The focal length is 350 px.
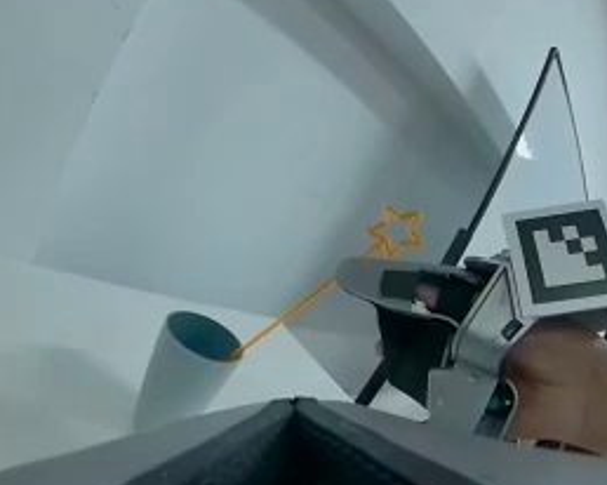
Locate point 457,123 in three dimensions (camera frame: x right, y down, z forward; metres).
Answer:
(0.508, -0.386, 1.083)

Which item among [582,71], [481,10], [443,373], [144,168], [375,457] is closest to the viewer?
[375,457]

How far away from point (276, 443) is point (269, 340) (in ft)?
1.948

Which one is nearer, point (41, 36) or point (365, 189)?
point (41, 36)

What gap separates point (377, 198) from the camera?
1.078 meters

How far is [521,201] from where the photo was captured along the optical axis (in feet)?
3.150

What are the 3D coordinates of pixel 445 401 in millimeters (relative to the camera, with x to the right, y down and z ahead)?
(85, 94, 195)

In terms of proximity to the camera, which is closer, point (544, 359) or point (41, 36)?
point (544, 359)

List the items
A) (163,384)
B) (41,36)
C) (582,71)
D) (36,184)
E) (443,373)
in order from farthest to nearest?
(582,71) → (36,184) → (41,36) → (163,384) → (443,373)

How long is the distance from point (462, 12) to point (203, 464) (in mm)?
1031

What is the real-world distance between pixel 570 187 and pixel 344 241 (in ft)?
3.260

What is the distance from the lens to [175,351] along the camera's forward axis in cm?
27.6

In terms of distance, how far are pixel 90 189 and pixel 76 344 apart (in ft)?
1.205

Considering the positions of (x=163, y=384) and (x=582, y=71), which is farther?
(x=582, y=71)

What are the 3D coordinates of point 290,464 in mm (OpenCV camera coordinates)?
(-3, 70, 101)

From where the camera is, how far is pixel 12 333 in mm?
315

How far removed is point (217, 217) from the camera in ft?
2.627

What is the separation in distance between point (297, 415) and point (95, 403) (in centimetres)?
31.2

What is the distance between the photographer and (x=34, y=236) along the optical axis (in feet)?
1.434

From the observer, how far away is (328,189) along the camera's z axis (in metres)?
0.952

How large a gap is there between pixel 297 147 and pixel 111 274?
521 millimetres

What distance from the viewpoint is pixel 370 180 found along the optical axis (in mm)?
1027

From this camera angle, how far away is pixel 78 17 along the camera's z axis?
1.180ft
